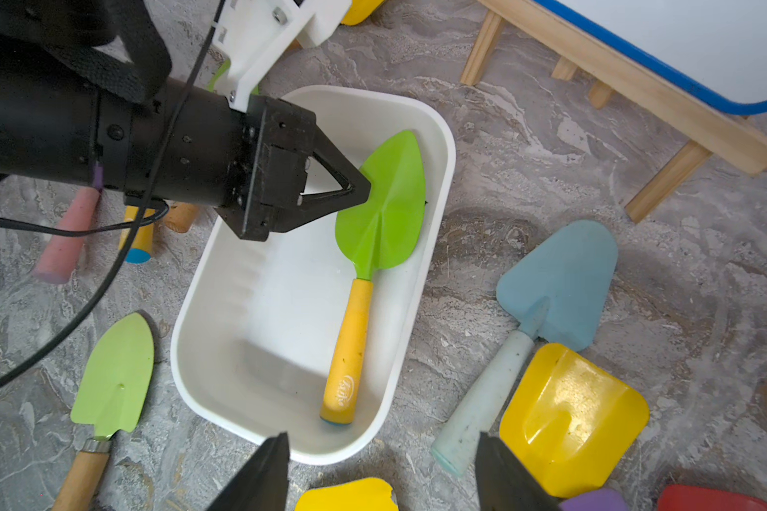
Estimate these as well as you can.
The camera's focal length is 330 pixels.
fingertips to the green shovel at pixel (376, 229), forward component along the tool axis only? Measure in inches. 7
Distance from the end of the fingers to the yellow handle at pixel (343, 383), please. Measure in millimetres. 150
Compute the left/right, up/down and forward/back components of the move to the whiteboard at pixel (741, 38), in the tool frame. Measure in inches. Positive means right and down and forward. 7, -4, 6
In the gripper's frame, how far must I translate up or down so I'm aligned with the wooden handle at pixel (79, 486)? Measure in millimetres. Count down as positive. 181
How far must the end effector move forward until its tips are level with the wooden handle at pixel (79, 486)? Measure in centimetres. 10
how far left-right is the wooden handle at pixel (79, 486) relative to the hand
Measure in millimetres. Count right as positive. -248
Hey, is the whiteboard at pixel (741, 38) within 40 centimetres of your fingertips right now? Yes.
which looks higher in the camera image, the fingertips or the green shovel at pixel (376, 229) The green shovel at pixel (376, 229).
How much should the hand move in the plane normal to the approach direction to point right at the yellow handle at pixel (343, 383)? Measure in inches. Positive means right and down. -1, 4
